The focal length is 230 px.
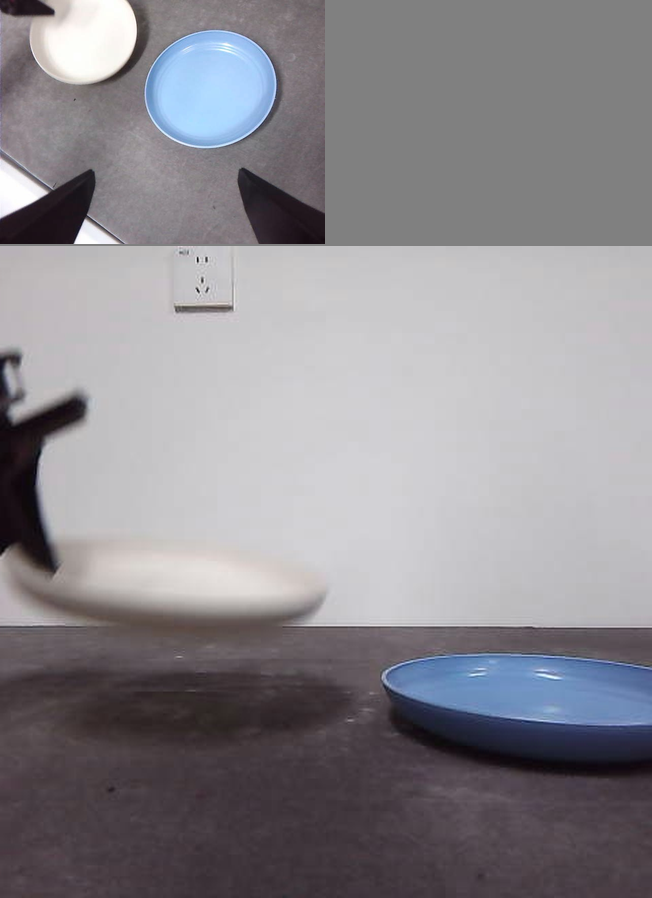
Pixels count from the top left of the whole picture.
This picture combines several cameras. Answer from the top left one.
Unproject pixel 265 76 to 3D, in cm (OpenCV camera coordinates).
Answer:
(14.9, -6.7, 34.6)

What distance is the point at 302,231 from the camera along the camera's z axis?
7.3 centimetres

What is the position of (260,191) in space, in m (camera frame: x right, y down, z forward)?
(0.039, 0.029, 0.097)

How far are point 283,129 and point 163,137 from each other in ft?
0.579

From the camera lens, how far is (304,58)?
1.167 ft

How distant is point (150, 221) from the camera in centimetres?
33.3

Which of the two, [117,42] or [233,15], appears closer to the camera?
[233,15]

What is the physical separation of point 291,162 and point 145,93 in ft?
0.778

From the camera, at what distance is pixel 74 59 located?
0.461 m

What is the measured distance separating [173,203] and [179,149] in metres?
0.080

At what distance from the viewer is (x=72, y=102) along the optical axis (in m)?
0.437

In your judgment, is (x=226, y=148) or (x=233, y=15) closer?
(x=226, y=148)

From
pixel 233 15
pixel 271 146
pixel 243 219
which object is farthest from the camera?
pixel 233 15

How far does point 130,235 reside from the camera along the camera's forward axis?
0.333 m

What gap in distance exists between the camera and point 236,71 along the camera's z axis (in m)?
0.370

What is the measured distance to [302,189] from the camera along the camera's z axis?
11.81 inches

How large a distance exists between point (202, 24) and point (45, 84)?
13.08 inches

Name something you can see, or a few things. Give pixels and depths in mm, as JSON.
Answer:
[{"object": "white plate", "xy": [83, 41], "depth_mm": 470}, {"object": "blue plate", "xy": [210, 86], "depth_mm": 373}]
